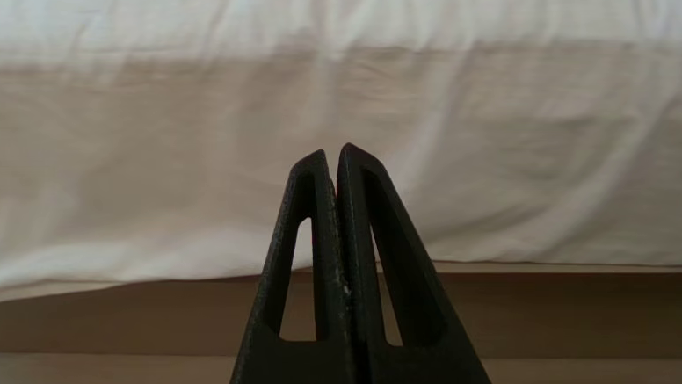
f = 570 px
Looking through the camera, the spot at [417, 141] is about 464 millimetres away.
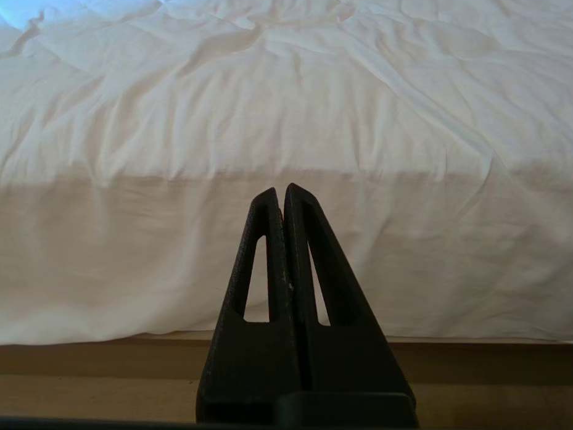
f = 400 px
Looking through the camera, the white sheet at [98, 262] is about 397 millimetres away.
